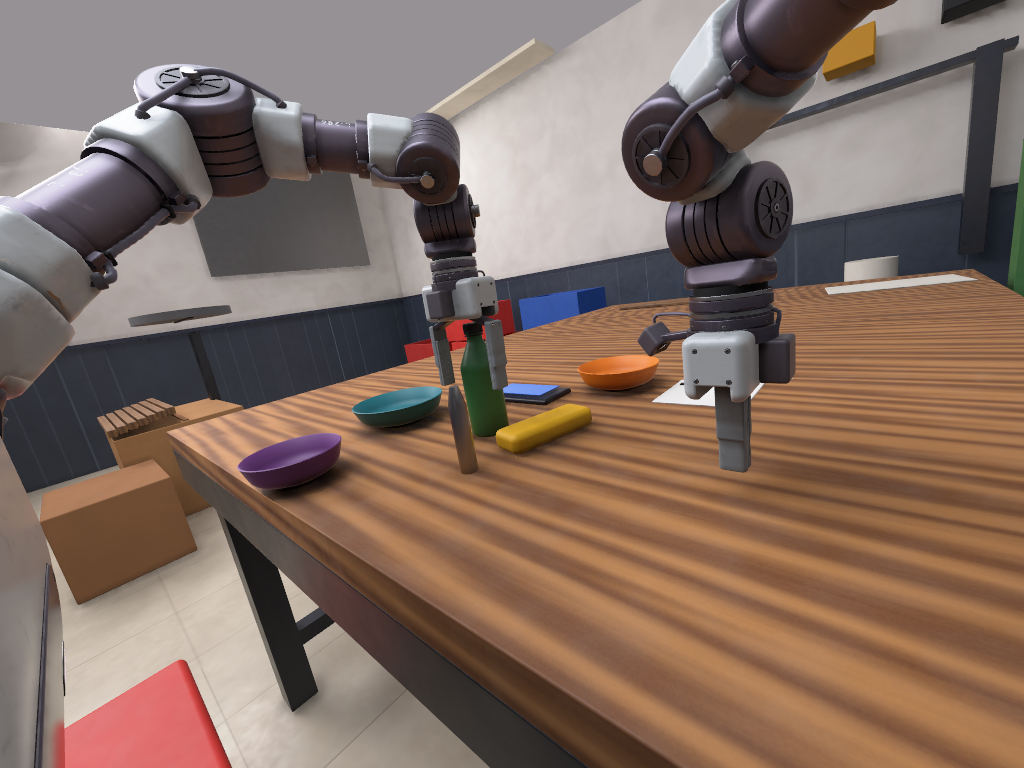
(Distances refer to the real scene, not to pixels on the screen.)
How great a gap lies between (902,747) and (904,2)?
13.329ft

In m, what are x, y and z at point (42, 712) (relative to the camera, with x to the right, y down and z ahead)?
(-0.126, 0.088, 0.111)

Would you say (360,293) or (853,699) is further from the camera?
(360,293)

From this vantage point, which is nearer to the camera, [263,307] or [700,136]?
[700,136]

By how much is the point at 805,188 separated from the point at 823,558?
3720mm

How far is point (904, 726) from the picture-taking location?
0.19m

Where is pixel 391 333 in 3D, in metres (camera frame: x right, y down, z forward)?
(-1.923, -0.806, 6.577)

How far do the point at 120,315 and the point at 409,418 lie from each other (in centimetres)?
526.2

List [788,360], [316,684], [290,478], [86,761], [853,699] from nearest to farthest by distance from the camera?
[853,699], [788,360], [290,478], [86,761], [316,684]

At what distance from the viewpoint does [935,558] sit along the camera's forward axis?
0.922ft

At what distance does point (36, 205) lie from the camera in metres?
0.29

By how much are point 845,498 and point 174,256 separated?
600.4cm

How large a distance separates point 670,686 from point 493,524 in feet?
0.70

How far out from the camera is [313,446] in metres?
0.66

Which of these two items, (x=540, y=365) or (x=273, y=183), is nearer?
(x=540, y=365)

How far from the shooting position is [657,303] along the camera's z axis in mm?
2261

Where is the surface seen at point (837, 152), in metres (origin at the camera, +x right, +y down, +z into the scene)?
(2.278, -1.620, 2.884)

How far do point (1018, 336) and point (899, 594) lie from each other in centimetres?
83.2

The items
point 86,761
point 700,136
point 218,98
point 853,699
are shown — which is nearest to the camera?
point 853,699

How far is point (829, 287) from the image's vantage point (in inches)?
71.55

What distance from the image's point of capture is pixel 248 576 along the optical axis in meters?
1.15

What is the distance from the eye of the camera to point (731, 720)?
204 millimetres

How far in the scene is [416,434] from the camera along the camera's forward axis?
727 mm
